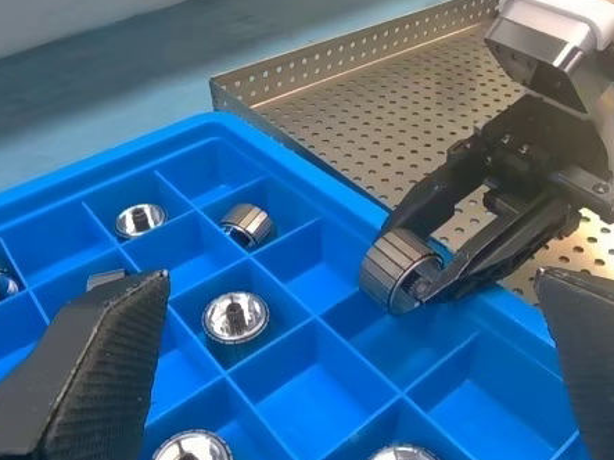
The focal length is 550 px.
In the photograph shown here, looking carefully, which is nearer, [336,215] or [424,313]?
[424,313]

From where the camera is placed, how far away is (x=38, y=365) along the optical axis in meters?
0.068

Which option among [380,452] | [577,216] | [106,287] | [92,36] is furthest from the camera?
[92,36]

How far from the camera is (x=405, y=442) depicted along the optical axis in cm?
23.2

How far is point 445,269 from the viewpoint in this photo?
0.784ft

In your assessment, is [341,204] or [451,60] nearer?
[341,204]

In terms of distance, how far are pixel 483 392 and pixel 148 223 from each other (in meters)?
0.216

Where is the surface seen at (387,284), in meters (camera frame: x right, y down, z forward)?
(0.035, 0.024, 0.240)

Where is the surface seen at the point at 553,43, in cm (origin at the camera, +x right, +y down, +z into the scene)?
(9.1, -6.9, 20.2)

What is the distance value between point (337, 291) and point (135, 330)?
23.0cm

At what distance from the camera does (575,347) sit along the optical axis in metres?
0.091

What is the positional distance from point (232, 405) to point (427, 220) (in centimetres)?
12.5

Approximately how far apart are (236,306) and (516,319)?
0.133 m

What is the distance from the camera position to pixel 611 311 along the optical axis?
0.083 metres

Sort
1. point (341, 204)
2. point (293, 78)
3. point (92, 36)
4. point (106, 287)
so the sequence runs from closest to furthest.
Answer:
point (106, 287), point (341, 204), point (293, 78), point (92, 36)

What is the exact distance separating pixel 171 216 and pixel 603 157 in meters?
0.249

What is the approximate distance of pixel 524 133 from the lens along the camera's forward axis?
9.88 inches

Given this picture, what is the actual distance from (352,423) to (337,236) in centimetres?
10.6

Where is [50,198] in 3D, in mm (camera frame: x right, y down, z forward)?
(-158, -19, 326)

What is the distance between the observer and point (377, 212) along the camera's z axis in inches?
11.42

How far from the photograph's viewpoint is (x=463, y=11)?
618 millimetres

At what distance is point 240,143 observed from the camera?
36.1 centimetres

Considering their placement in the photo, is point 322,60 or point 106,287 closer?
point 106,287
